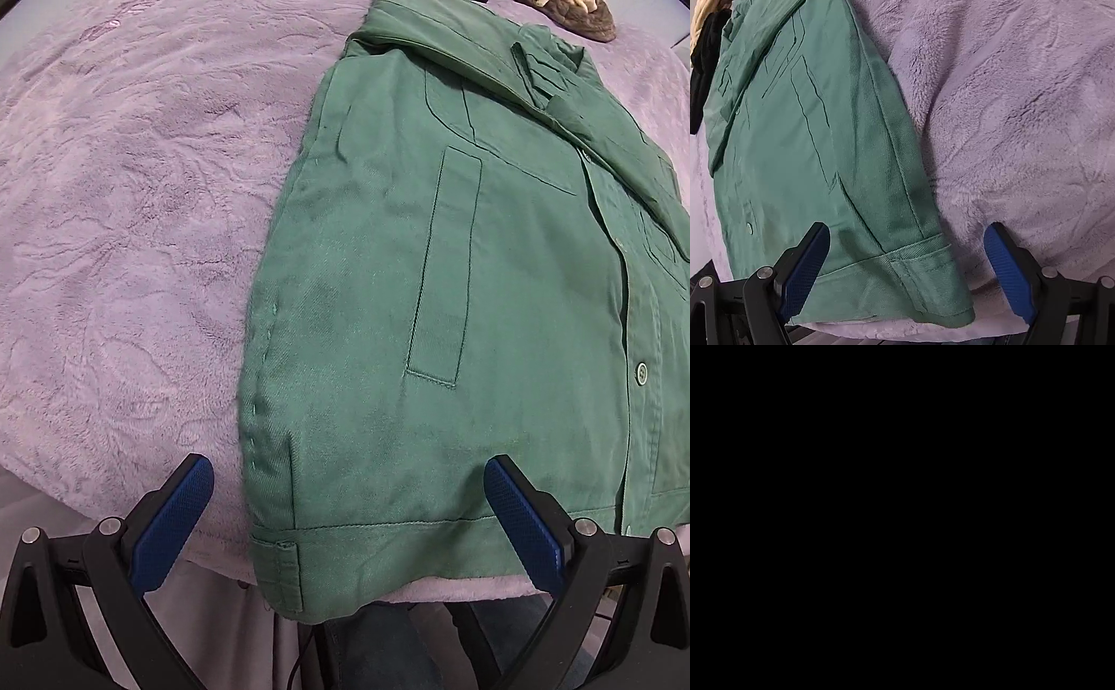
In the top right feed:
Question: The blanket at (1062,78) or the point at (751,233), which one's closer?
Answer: The blanket at (1062,78).

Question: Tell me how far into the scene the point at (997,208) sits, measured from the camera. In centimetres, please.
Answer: About 9.9 cm.

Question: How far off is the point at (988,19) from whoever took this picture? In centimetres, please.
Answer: About 9.3 cm.

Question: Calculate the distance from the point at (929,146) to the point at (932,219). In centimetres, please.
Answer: About 3.6 cm.

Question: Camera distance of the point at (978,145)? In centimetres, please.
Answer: About 10.1 cm.

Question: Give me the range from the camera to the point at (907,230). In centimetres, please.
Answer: About 10.3 cm.

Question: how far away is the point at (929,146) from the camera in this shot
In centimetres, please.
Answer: About 11.4 cm.

